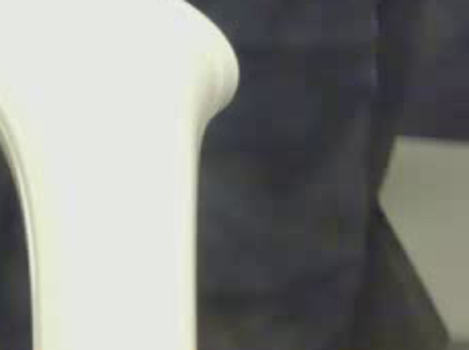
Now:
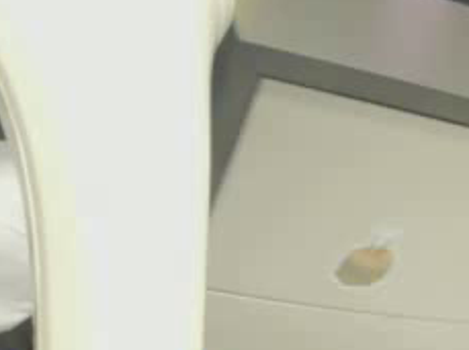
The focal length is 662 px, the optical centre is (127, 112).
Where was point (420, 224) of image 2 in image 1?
out of view
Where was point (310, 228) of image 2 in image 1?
out of view
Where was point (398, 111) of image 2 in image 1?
out of view
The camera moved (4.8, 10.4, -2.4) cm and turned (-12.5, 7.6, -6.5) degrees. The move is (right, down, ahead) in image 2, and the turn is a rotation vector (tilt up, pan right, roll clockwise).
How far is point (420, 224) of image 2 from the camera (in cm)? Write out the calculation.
Match in image 1: out of view, so can't triangulate
Depth by eye ≈ 34.8 cm
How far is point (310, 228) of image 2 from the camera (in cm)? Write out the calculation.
Match in image 1: out of view, so can't triangulate
Depth by eye ≈ 35.4 cm
